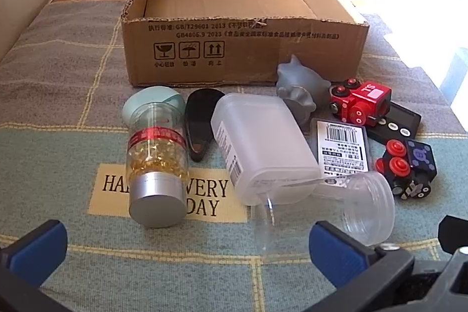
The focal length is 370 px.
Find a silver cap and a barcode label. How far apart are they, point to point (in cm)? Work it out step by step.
Silver cap: pixel (158, 200), depth: about 24.3 cm
Barcode label: pixel (341, 141), depth: about 31.5 cm
Offset in the image plane: about 16.2 cm
Depth offset = 31.5 - 24.3 = 7.2 cm
Distance = sqrt(offset in the image plane^2 + depth offset^2) = sqrt(16.2^2 + 7.2^2) = 17.7 cm
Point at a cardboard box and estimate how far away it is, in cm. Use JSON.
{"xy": [199, 20], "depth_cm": 33.6}
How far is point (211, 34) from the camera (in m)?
0.347
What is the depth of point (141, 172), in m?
0.257
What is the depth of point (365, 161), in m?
0.298
